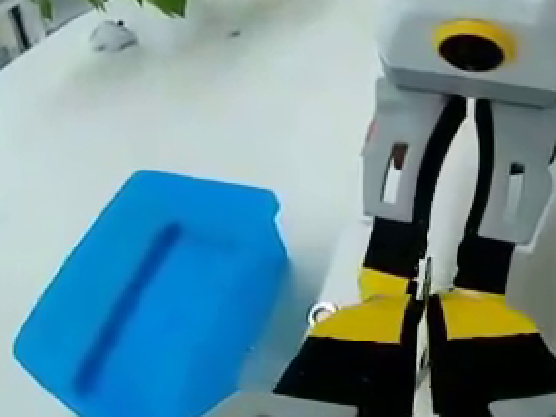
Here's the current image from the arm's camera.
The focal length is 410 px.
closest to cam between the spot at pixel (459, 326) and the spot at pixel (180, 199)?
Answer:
spot at pixel (459, 326)
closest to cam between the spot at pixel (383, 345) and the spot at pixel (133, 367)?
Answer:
spot at pixel (383, 345)
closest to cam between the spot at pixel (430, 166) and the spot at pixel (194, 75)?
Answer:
spot at pixel (430, 166)
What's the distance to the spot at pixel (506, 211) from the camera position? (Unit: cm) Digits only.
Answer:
14.4
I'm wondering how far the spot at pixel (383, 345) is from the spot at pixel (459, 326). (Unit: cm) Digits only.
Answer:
2.0
